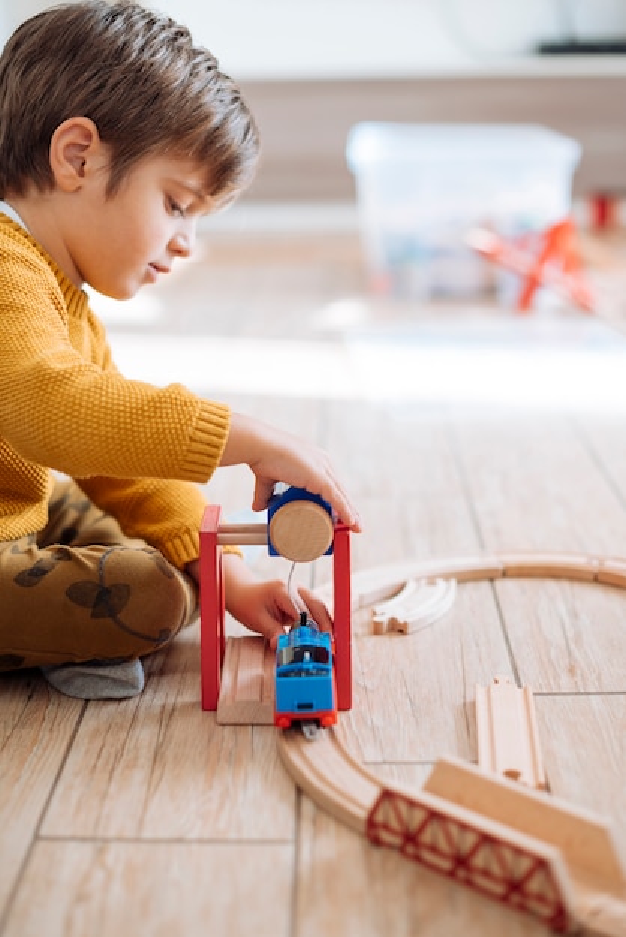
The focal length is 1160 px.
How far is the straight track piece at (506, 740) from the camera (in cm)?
85.4
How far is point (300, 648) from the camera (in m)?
0.889
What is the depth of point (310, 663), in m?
0.846
